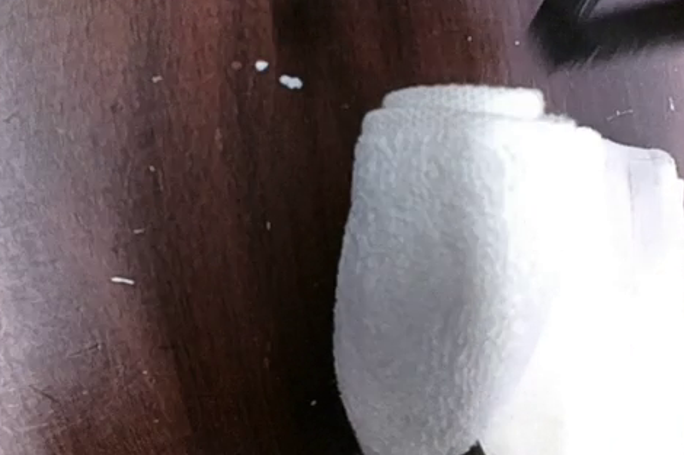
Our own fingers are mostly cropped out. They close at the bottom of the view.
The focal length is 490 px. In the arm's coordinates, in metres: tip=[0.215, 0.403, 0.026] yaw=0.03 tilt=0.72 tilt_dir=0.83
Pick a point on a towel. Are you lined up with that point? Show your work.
Towel: pixel (515, 294)
Where the gripper would land if lowered vertically: (375, 417)
Error right in the picture ≈ 0.001 m
Error up in the picture ≈ 0.036 m
Picture right, in the arm's axes = (cos(yaw), sin(yaw)) = (cos(0.03), sin(0.03)) = (1.000, 0.030)
Picture up, in the arm's axes = (-sin(yaw), cos(yaw)) = (-0.030, 1.000)
Move = error right · picture right + error up · picture up = 0.001 · (1.000, 0.030) + 0.036 · (-0.030, 1.000) = (0.000, 0.036) m
Goal = tip + move = (0.215, 0.403) + (0.000, 0.036) = (0.215, 0.439) m
Distance to move = √(0.000² + 0.036²) = 0.036 m
Lined up (within 0.02 m)? 0.036 ≥ 0.02, so no
